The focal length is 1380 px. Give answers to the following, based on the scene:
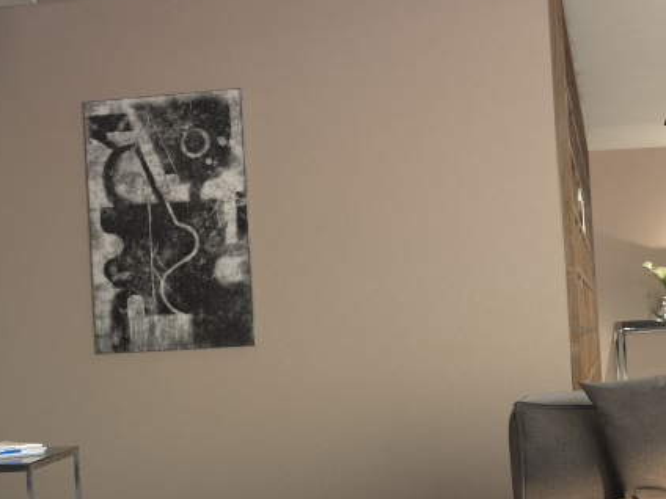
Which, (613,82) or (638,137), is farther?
(638,137)

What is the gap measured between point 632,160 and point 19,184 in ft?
25.8

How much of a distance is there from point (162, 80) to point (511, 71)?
5.24 feet

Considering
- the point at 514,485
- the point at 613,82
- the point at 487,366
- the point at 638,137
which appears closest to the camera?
the point at 514,485

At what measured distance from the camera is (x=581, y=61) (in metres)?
8.62

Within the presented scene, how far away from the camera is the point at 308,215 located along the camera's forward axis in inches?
245

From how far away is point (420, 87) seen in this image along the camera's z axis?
614cm

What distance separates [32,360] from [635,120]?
249 inches

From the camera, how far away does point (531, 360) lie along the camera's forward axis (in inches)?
235

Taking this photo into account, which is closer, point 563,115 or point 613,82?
point 563,115

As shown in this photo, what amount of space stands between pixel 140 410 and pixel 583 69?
4041 mm

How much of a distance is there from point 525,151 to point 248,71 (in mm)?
1307

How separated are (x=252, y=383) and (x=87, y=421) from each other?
2.65 feet

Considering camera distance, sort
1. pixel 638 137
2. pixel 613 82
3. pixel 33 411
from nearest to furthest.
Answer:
pixel 33 411
pixel 613 82
pixel 638 137

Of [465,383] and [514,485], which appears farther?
[465,383]

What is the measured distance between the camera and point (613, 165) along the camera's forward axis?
1308 centimetres

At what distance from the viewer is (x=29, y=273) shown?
6.49m

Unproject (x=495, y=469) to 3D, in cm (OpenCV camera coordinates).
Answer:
(71, 96, 599)

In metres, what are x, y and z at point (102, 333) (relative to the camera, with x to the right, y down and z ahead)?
(-1.06, 0.39, 6.36)

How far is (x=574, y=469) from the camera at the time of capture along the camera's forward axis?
3.58m

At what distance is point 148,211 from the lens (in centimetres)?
634

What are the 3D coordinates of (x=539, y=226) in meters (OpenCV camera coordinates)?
(0.90, -0.10, 6.00)

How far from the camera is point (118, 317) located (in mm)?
6351
